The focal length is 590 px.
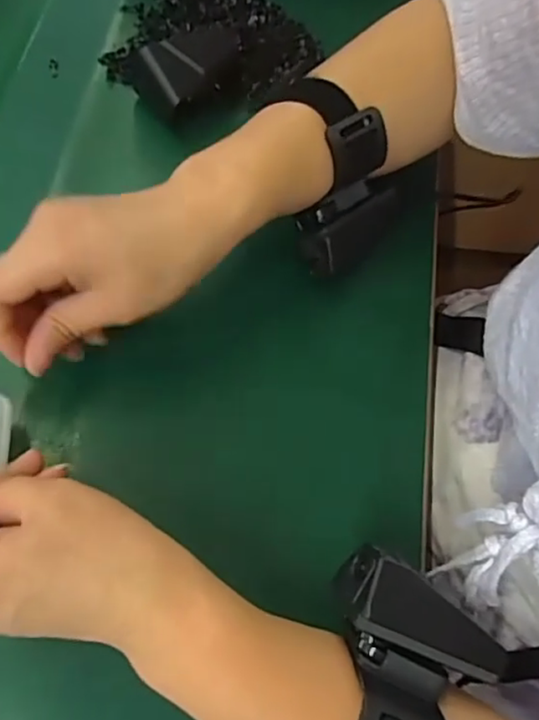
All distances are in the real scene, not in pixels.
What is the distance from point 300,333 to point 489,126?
14.7 cm

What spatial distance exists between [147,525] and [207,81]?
0.973ft

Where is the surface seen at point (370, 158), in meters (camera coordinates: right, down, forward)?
(0.049, -0.104, 0.328)

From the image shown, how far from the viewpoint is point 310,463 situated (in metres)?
0.33

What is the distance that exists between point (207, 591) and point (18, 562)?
0.07 meters

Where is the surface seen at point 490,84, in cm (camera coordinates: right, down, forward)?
(10.7, -13.6, 32.3)

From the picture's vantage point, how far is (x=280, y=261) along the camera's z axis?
347mm

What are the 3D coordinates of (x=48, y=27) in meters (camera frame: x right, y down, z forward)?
(-0.181, -0.263, 0.474)

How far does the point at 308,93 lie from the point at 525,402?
0.18 metres

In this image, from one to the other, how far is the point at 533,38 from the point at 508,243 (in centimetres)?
45.0

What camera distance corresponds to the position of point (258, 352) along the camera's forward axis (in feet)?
1.12

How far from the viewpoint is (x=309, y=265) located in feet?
1.15

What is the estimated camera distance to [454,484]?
13.85 inches

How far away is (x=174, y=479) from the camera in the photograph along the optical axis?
312 mm

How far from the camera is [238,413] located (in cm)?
33.1

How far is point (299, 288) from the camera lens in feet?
1.15

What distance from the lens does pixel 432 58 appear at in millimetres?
346

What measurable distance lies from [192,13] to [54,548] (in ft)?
1.32
